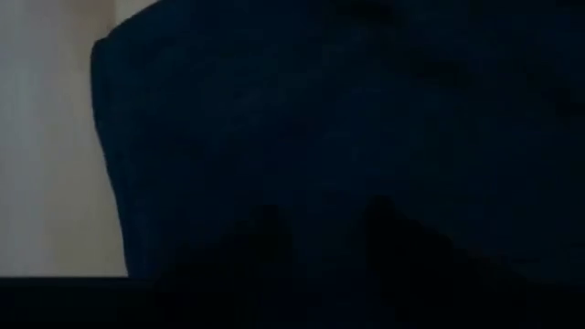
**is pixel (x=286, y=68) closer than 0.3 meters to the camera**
yes

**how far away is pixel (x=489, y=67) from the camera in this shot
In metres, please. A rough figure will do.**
0.11

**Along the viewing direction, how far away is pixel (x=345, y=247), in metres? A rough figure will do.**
0.10

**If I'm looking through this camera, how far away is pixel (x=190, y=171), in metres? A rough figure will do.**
0.11

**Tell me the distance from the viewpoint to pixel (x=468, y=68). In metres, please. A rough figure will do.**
0.11

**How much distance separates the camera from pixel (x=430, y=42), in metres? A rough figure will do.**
0.11

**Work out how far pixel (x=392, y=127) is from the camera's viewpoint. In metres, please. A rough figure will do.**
0.11

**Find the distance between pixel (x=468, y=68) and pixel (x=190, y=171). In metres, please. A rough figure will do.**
0.11

